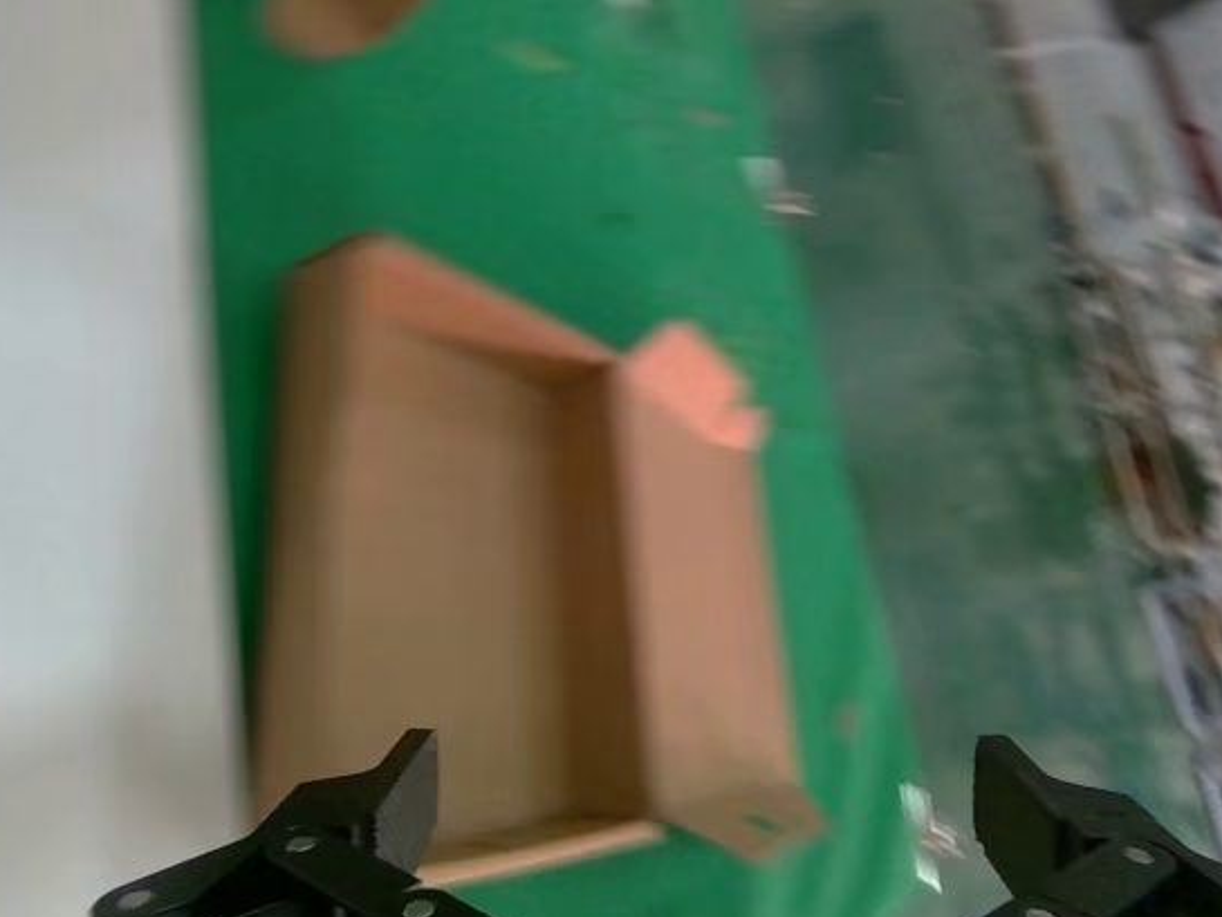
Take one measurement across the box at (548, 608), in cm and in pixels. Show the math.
True size: about 24.9 cm
Edges: (532, 869), (566, 328)
Apparent size = sqrt((566 - 532)^2 + (869 - 328)^2) = 542 px
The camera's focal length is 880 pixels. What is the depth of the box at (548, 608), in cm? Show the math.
Depth = focal length * true size / apparent size = 880 * 24.9 / 542 = 40.4 cm
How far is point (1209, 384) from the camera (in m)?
5.52
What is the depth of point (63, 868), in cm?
25.4
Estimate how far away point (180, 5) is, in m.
0.38
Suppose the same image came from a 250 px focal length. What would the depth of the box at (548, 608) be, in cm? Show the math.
Depth = focal length * true size / apparent size = 250 * 24.9 / 542 = 11.5 cm
